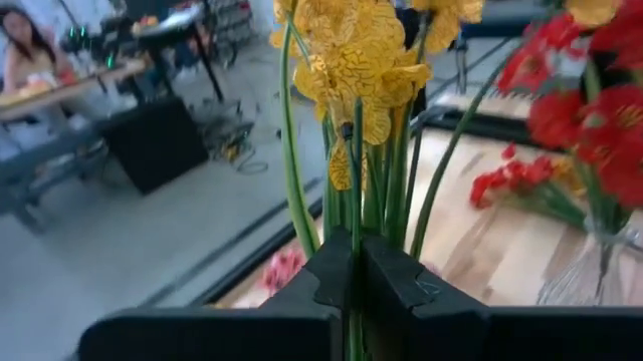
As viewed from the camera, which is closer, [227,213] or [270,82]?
[227,213]

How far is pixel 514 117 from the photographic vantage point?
642 mm

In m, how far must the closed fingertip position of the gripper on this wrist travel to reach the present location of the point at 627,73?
0.18

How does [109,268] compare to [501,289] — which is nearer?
[501,289]

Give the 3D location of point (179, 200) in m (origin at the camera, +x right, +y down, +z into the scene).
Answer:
(-1.050, 0.120, 2.347)

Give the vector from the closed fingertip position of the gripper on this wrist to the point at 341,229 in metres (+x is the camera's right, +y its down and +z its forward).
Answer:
(-0.005, -0.005, -0.006)

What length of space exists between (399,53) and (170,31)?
10.461 ft

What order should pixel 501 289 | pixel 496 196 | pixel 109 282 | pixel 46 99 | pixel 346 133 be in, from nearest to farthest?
pixel 346 133, pixel 501 289, pixel 496 196, pixel 109 282, pixel 46 99

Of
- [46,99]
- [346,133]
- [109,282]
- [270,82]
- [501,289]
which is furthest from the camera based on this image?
[270,82]

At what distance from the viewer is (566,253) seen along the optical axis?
1.296ft

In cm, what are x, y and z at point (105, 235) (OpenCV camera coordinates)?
(-149.3, 35.4, 220.4)

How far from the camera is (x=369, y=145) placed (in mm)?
113

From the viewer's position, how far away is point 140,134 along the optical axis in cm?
232.3

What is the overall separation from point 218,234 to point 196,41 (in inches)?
76.55

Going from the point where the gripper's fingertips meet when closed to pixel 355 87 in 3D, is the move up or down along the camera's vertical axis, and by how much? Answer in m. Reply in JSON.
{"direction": "up", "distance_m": 0.050}

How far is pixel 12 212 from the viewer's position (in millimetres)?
2360

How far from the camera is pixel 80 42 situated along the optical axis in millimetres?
2444

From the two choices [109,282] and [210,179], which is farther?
[210,179]

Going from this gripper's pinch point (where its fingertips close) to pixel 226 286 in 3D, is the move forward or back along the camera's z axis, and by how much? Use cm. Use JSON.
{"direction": "forward", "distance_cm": 34.7}

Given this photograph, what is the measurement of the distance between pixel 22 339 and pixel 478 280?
2.23 metres

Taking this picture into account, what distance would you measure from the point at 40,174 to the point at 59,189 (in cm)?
51.2

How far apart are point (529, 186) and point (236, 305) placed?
17.40 inches

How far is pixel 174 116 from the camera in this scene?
2.41 m

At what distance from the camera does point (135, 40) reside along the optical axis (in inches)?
105.73

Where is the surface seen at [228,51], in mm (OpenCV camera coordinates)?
(-1025, -1412, 3463)

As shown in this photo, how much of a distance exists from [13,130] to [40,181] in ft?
1.37

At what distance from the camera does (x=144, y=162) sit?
2.41m
